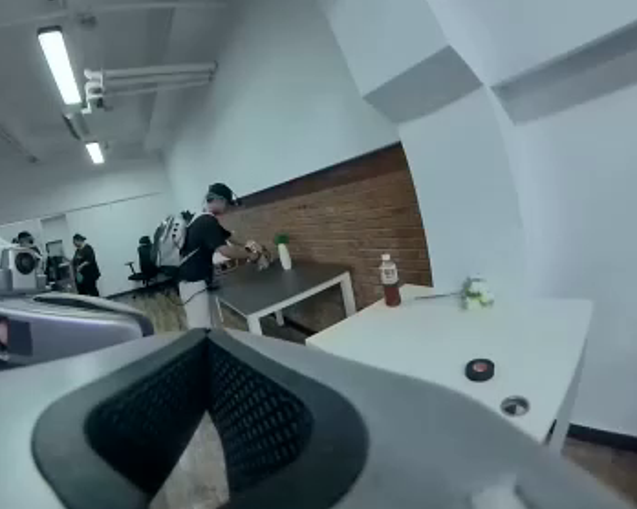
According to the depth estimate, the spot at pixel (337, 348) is 1.12 metres from the camera.
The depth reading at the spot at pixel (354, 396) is 0.07 metres.
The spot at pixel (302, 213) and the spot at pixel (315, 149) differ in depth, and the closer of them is the spot at pixel (315, 149).
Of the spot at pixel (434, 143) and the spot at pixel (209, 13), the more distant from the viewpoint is the spot at pixel (209, 13).
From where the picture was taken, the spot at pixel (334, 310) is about 2.62 metres away.
